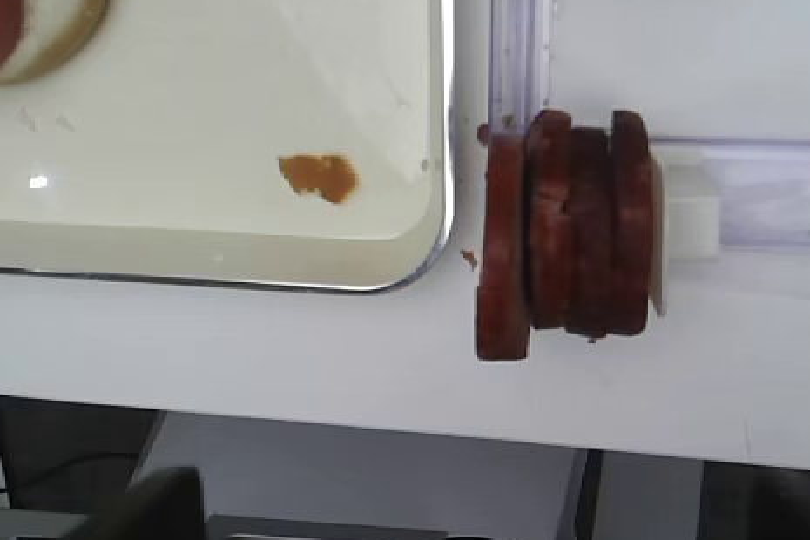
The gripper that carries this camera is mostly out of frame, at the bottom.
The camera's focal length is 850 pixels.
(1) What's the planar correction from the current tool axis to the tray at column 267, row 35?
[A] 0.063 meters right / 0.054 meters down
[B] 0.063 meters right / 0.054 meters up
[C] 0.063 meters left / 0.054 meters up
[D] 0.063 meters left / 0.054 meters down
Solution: [C] 0.063 meters left / 0.054 meters up
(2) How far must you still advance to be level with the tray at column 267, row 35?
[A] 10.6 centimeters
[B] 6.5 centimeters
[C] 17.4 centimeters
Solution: [C] 17.4 centimeters
